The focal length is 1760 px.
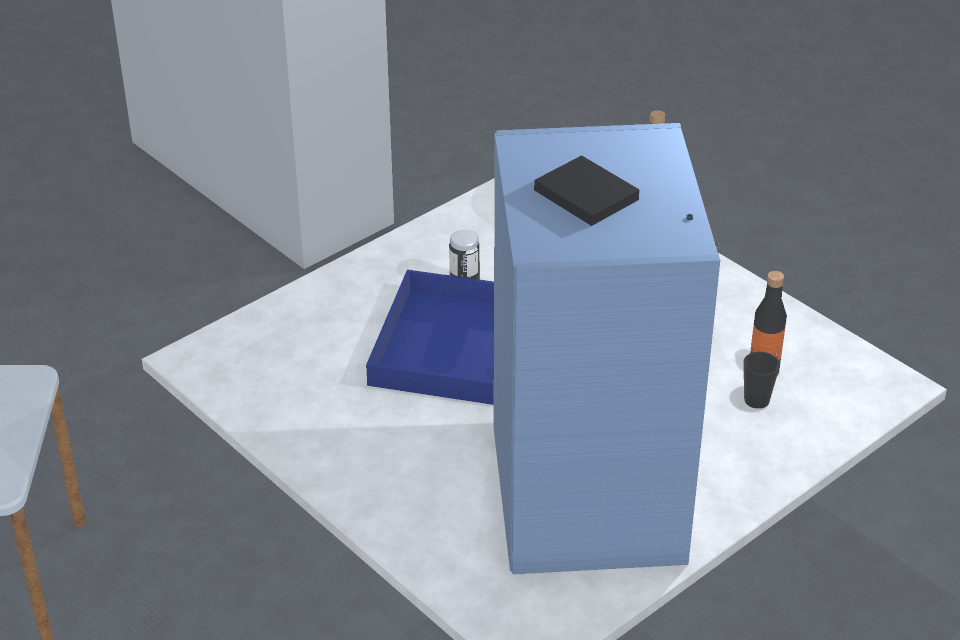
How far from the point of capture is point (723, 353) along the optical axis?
3.469 m

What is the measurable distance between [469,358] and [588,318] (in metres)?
0.809

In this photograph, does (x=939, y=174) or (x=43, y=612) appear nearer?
(x=43, y=612)

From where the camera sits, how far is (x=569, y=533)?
9.718 ft

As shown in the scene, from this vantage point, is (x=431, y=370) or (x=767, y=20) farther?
(x=767, y=20)

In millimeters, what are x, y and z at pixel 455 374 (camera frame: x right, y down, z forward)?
(-47, 106, 3417)

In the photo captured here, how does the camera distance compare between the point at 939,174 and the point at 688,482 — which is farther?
the point at 939,174

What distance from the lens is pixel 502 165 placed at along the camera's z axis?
9.237 ft

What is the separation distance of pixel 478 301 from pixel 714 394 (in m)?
0.533

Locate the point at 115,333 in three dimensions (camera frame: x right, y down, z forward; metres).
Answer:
(-0.957, 0.035, 4.628)

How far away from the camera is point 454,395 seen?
3.360m

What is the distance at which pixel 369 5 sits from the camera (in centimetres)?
452.4

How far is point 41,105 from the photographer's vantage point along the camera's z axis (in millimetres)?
5497

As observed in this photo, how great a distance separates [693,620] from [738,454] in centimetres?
73.6

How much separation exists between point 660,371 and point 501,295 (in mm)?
317

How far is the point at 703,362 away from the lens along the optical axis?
274.3 centimetres

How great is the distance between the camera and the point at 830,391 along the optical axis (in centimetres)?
338.1
